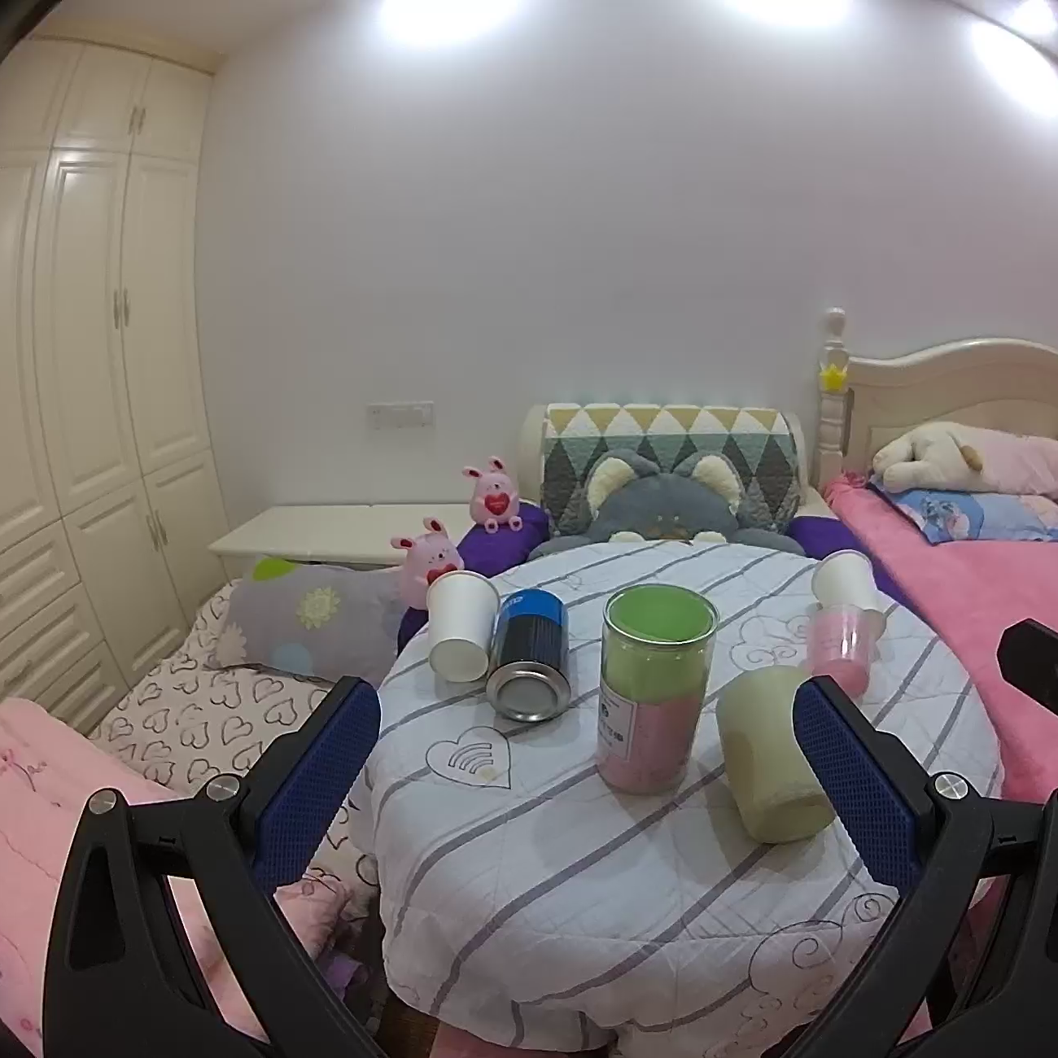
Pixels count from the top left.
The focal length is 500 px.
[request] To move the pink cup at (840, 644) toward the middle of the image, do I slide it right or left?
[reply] left
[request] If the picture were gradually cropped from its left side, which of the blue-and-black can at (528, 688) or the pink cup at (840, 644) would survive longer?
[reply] the pink cup
